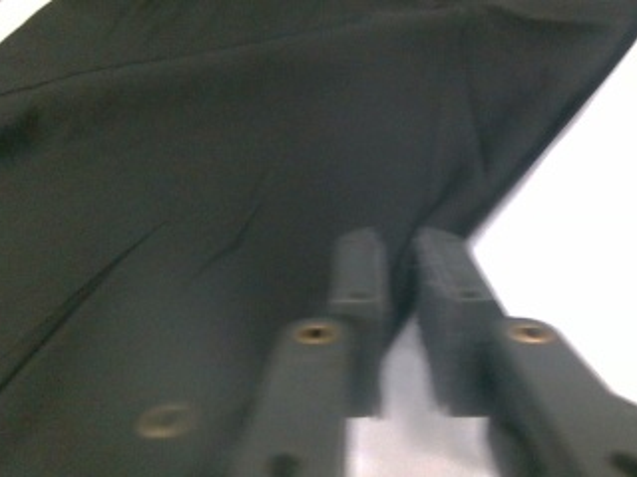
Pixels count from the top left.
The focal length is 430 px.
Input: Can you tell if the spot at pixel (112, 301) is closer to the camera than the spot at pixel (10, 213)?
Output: Yes
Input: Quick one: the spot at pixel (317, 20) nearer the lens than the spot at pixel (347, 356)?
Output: No
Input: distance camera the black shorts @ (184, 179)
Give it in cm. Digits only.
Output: 16.8
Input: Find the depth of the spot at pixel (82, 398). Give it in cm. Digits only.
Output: 12.2
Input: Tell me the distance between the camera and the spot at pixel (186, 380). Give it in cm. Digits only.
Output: 11.7
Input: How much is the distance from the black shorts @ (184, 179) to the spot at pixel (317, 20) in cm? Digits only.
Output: 8.9
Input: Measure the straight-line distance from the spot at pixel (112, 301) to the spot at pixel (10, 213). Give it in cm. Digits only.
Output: 6.7
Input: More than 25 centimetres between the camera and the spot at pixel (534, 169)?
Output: No
